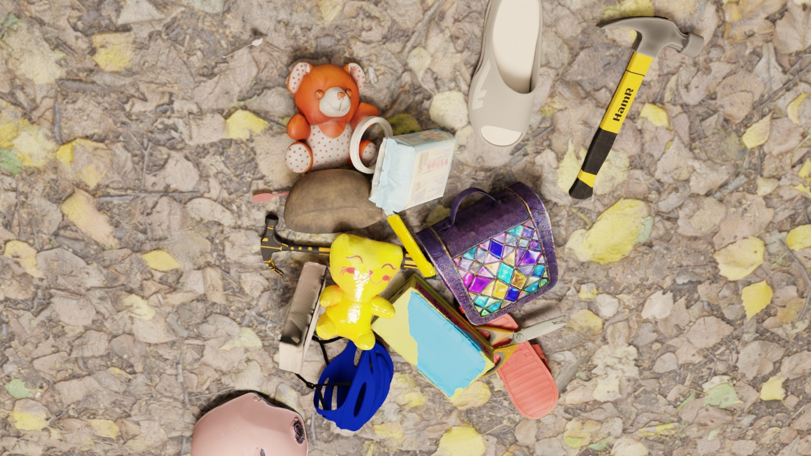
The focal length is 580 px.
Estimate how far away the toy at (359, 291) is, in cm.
102.2
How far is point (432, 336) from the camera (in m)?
1.06
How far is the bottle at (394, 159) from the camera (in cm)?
99.5
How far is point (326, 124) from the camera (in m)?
0.88
